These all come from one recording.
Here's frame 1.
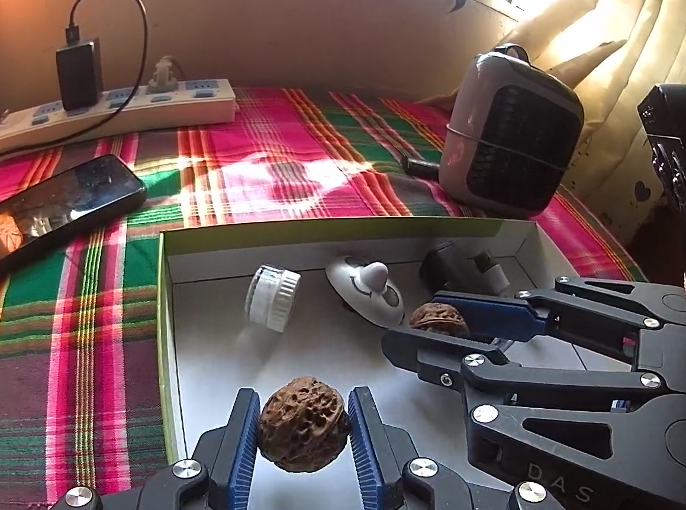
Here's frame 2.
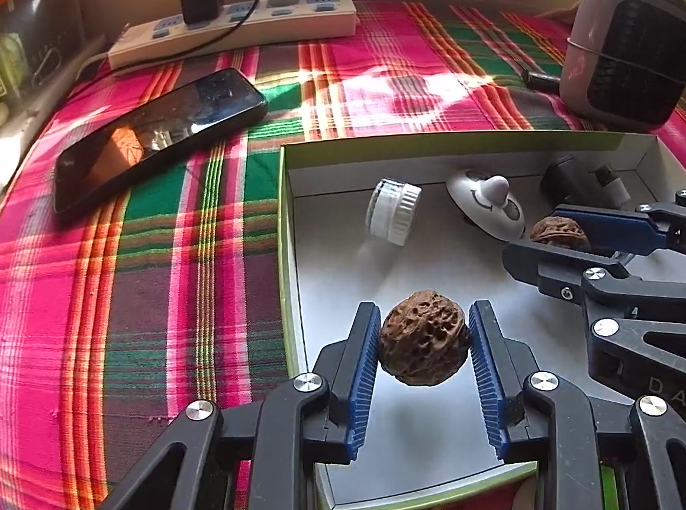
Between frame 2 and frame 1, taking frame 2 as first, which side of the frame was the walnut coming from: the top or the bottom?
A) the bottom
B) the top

B

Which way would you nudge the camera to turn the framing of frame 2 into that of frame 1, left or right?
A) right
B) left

A

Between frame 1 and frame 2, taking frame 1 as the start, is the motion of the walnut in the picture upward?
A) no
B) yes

B

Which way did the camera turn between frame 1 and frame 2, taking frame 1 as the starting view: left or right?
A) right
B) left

B

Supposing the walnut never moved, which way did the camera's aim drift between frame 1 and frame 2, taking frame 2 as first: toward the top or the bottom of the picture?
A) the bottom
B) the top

B

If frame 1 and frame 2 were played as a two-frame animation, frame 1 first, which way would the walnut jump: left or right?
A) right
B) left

A

